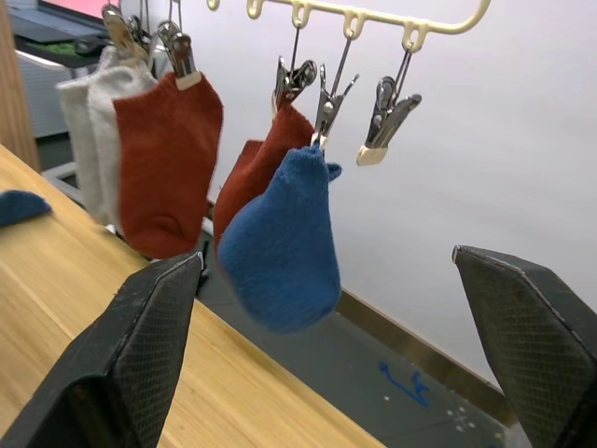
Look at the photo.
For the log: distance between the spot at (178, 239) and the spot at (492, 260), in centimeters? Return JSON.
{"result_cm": 34.2}
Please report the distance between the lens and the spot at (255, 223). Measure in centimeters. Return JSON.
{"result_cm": 25.8}
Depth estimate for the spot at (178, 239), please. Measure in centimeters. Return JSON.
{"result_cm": 38.1}
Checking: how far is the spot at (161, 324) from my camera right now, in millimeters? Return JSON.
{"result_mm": 74}
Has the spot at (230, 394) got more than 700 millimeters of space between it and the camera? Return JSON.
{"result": false}
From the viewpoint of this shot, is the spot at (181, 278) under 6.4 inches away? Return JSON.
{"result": true}
